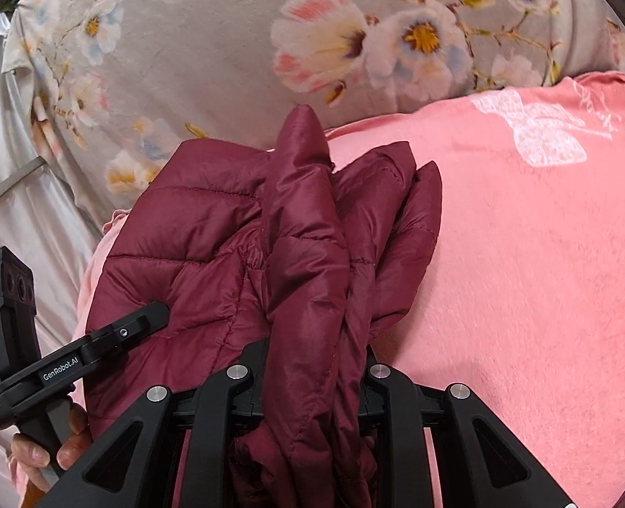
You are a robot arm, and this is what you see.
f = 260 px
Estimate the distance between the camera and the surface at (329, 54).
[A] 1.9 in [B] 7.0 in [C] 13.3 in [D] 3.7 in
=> C
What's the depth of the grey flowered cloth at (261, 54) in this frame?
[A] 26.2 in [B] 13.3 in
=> B
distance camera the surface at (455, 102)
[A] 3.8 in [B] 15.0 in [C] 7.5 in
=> B
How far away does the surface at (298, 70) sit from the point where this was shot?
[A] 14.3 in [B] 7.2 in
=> A
